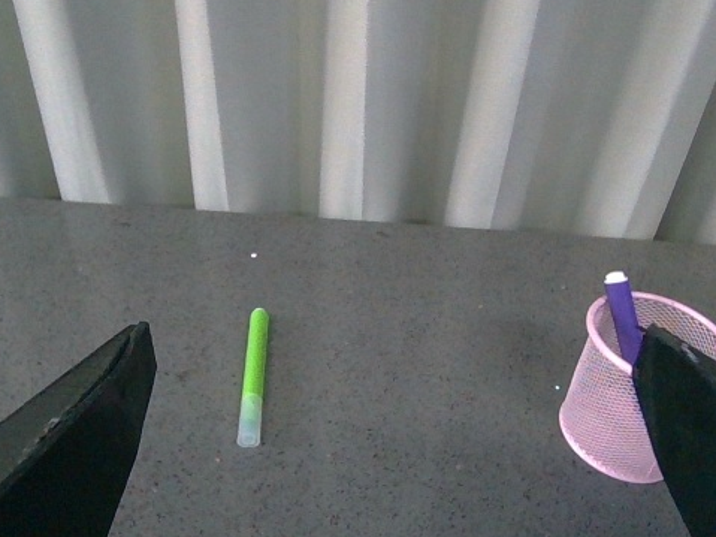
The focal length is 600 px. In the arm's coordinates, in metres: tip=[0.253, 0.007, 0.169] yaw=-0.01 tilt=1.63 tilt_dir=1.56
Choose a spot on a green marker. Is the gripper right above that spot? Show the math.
Green marker: pixel (253, 383)
Spot straight below the gripper: below the image
Offset right in the image ≈ -0.063 m
Offset up in the image ≈ 0.263 m
Image right, in the arm's axes = (cos(yaw), sin(yaw)) = (cos(-0.01), sin(-0.01)) = (1.000, -0.010)
Image up, in the arm's axes = (-sin(yaw), cos(yaw)) = (0.010, 1.000)
Move = offset right × image right + offset up × image up = -0.063 × (1.000, -0.010) + 0.263 × (0.010, 1.000) = (-0.060, 0.264) m
Goal = tip + move = (0.253, 0.007) + (-0.060, 0.264) = (0.193, 0.271) m
Distance to move = √((-0.060)² + 0.264²) = 0.271 m
Lined up (within 0.02 m)? 0.271 ≥ 0.02, so no
